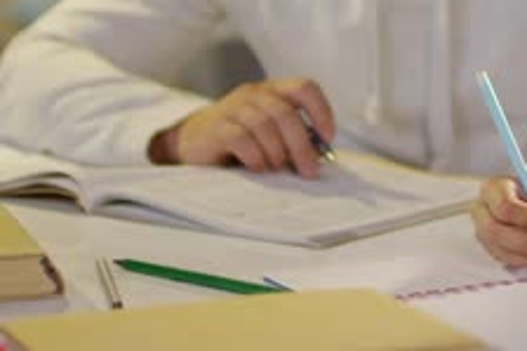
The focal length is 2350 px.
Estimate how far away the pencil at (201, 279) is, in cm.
174.1
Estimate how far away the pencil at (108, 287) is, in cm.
173.8
